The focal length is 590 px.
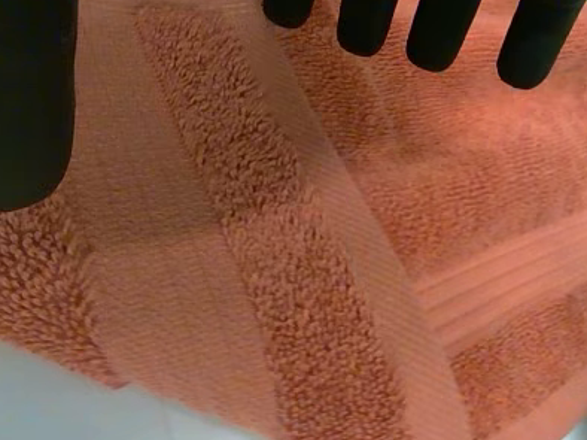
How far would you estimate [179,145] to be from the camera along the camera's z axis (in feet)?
0.512

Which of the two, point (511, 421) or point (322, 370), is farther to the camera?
point (511, 421)

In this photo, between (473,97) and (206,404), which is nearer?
(206,404)

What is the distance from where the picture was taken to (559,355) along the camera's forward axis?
23.4 centimetres

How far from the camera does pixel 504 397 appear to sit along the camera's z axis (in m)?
0.209

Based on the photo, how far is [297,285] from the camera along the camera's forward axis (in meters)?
0.163

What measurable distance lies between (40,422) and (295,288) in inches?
2.72

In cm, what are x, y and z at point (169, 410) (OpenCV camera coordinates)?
(-3.0, 4.6, 14.4)

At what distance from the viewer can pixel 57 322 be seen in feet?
0.422

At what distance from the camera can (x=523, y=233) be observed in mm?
239

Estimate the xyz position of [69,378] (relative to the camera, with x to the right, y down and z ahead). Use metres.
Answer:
(-0.050, 0.035, 0.132)

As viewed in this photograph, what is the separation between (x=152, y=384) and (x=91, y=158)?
56 mm

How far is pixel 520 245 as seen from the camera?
0.237m

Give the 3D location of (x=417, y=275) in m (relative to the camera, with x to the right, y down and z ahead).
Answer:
(0.041, 0.018, 0.197)

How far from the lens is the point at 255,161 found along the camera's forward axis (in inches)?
6.48

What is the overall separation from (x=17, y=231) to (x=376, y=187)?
0.107 metres

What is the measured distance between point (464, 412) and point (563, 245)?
0.347 feet

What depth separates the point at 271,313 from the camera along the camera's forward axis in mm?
158

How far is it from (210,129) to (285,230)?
35 mm

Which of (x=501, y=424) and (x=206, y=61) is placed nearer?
(x=206, y=61)

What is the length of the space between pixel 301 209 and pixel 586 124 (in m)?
0.186
